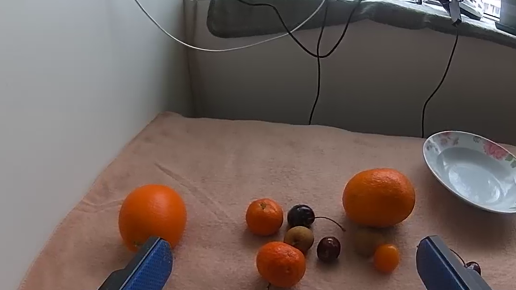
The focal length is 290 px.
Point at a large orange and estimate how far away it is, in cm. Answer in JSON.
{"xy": [377, 197], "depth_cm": 25.6}
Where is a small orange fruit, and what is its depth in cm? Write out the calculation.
Pixel: (280, 263)
Opposite edges: (257, 253), (303, 276)
Span in the image = √((303 − 257)² + (276 − 253)²) = 51 px
Physical span ≈ 4.0 cm
Distance from the camera = focal length × physical span ÷ span in the image = 290 × 4.0 ÷ 51 = 22.7 cm
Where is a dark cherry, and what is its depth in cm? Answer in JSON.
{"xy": [328, 250], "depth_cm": 25.0}
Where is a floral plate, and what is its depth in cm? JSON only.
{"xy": [480, 171], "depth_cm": 36.7}
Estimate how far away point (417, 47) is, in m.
0.50
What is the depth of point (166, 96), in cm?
49.8
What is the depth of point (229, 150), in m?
0.40
